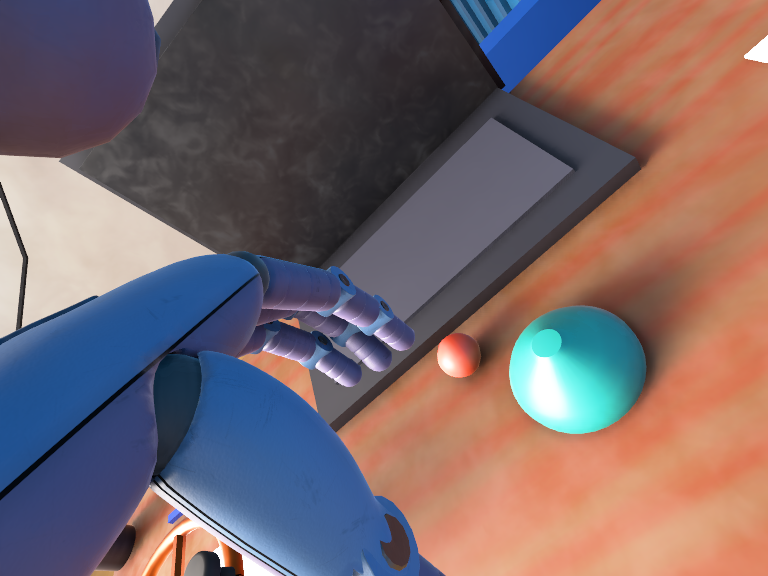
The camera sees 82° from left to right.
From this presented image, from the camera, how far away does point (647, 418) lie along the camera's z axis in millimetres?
326

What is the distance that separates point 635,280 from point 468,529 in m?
0.254

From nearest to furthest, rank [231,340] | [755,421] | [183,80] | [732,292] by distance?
[231,340] < [755,421] < [732,292] < [183,80]

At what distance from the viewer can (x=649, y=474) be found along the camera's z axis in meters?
0.309

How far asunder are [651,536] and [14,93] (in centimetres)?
37.5

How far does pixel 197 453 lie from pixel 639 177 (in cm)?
46.5

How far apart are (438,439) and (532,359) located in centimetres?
13.9

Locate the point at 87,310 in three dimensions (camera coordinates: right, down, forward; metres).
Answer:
(-0.055, 0.004, 0.083)

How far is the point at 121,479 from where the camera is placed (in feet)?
0.217

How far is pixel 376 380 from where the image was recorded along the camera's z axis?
0.507 m

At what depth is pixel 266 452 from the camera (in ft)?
0.267

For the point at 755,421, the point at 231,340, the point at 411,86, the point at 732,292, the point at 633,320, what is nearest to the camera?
the point at 231,340

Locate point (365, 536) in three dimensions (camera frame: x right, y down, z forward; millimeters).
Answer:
(-4, 51, 92)

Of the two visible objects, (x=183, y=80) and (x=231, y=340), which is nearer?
(x=231, y=340)

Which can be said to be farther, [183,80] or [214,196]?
[214,196]

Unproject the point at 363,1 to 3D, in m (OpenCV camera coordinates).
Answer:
(-0.024, -0.332, 0.516)

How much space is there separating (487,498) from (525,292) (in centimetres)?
19.7

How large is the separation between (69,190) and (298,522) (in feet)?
10.209

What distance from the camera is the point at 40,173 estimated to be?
8.084 feet

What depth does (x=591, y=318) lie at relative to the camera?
0.356 metres

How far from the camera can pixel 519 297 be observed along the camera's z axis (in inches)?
17.81

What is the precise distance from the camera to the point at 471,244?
502 millimetres

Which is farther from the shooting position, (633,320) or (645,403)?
(633,320)
